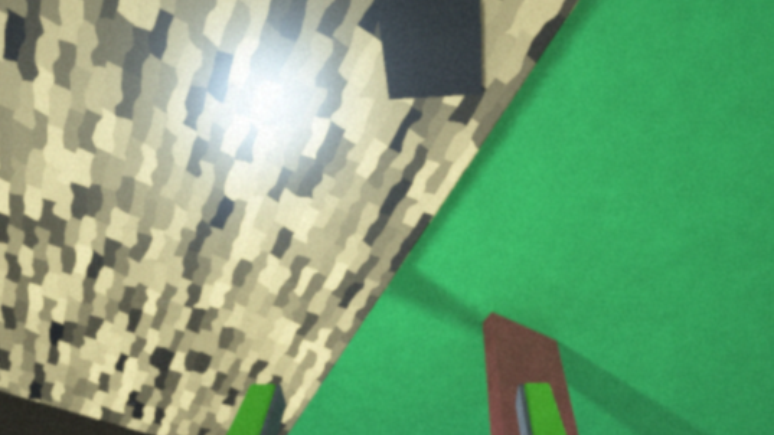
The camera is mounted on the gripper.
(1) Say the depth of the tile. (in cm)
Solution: 36.5cm
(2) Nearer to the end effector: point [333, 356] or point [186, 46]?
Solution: point [186, 46]
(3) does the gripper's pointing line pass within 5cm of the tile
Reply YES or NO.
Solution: YES
